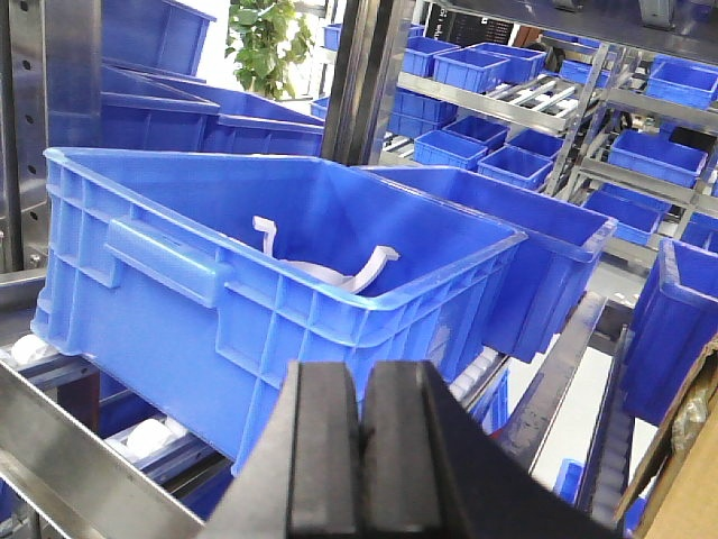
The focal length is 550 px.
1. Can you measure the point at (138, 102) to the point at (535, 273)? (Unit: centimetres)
56.6 centimetres
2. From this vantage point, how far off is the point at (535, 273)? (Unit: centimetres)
68.8 centimetres
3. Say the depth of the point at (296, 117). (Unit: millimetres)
1258 millimetres
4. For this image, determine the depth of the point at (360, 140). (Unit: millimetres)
1035 millimetres
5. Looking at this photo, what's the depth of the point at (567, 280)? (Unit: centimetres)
68.2 centimetres
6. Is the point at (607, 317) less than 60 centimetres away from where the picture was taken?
no
